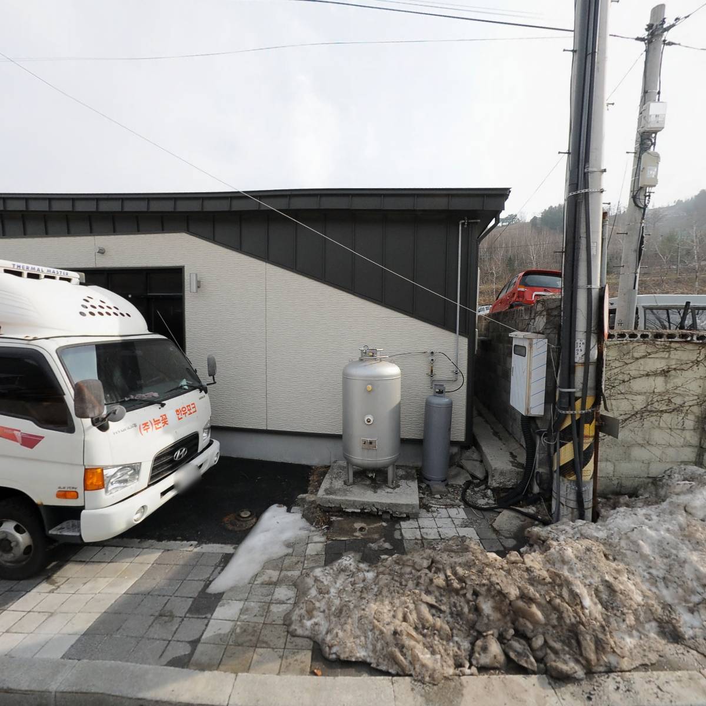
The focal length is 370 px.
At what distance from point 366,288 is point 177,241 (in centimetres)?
319

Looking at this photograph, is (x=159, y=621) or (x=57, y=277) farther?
(x=57, y=277)

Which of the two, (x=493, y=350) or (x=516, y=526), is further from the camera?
(x=493, y=350)

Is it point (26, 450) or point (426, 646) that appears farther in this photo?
point (26, 450)

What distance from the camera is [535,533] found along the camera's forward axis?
345cm

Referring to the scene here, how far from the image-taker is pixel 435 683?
7.40 ft

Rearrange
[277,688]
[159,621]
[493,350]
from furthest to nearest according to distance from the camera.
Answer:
[493,350], [159,621], [277,688]

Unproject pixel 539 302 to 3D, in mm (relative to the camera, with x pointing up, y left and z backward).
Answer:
(628, -2332, -4570)

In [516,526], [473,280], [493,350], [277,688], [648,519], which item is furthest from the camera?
[493,350]

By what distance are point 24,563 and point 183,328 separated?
3624 millimetres

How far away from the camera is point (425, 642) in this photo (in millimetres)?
2473

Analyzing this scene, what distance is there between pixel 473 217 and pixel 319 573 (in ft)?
15.6

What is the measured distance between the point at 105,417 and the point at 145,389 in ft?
2.67

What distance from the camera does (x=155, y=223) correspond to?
598cm

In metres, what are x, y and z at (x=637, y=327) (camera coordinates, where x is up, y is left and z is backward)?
(0.55, -6.14, -7.90)

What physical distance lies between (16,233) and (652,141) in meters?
11.6

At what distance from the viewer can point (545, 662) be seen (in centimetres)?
237

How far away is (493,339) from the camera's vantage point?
7.09m

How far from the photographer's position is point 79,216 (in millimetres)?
6113

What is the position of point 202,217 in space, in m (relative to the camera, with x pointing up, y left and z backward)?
(2.16, 2.40, -5.85)

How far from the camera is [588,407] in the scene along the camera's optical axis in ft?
11.7

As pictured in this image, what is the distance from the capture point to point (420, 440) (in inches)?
216

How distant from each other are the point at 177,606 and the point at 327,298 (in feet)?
13.3
